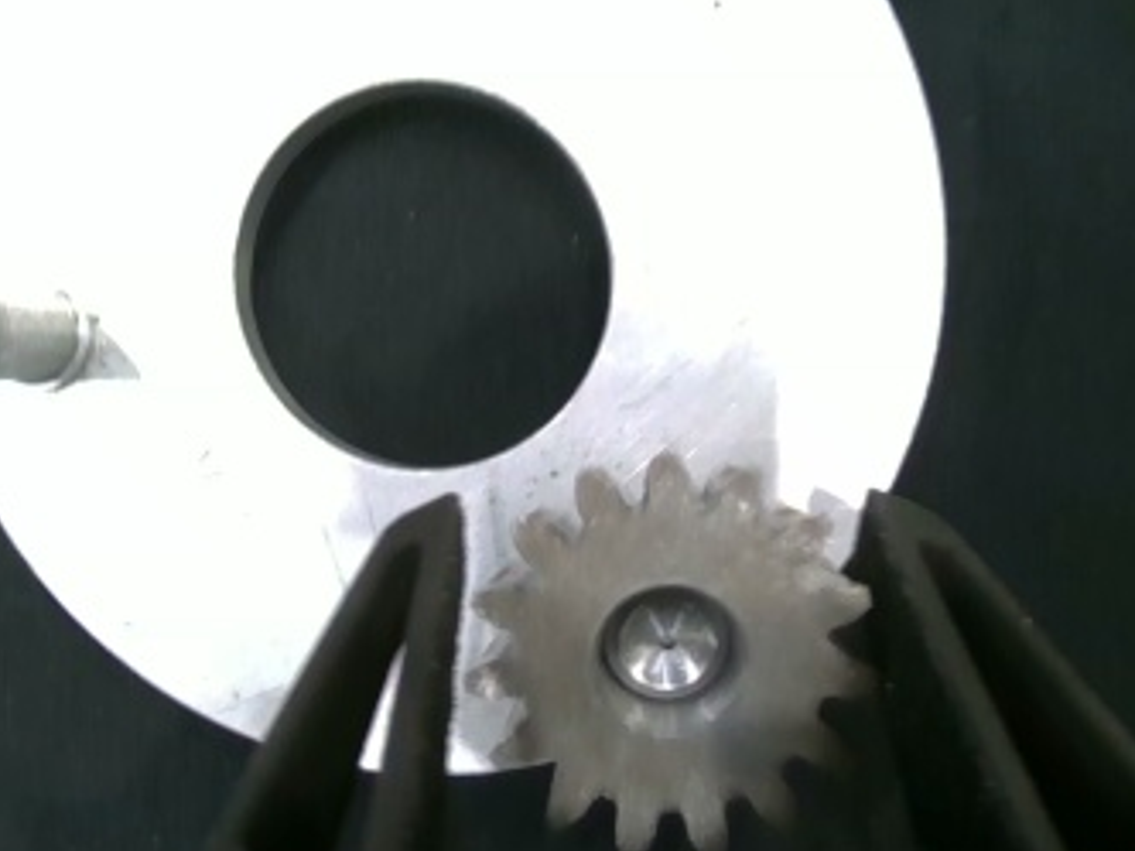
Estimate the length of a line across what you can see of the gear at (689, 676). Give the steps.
Actual size ≈ 3.9 cm
Opposite edges: (578, 475), (769, 819)
Size in the image = √((769 − 578)² + (819 − 475)²) = 393 px
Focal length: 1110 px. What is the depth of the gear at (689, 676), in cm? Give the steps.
Depth = focal length × actual size / size in the image = 1110 × 3.9 / 393 = 11.0 cm
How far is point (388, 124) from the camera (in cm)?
15.2
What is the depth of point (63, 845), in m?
0.173
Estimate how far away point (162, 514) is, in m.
0.157
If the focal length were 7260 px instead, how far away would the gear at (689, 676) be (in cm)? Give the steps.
Depth = focal length × actual size / size in the image = 7260 × 3.9 / 393 = 72.0 cm
